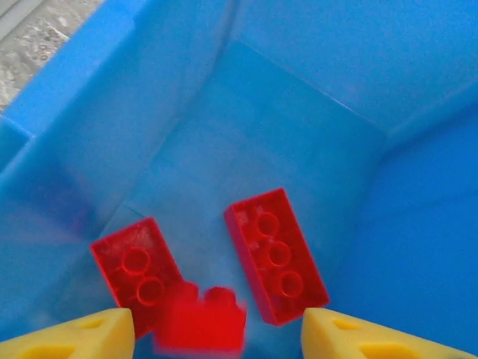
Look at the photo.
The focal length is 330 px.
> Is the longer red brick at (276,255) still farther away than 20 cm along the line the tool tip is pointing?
no
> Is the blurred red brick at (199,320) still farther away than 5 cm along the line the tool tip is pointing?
no
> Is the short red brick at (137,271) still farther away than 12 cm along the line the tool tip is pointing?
no
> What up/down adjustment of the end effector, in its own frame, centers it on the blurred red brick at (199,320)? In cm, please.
Move the gripper 3.0 cm down.
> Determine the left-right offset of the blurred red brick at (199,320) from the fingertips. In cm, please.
About 0.7 cm left, I think.
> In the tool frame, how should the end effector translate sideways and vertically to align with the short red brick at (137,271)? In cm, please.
The sideways and vertical offset from the gripper's axis to the short red brick at (137,271) is 3.7 cm left and 2.3 cm down.
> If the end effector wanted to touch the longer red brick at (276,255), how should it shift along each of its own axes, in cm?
Move the gripper 3.1 cm right, 2.7 cm down and 7.4 cm forward.
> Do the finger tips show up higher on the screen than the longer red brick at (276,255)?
No.
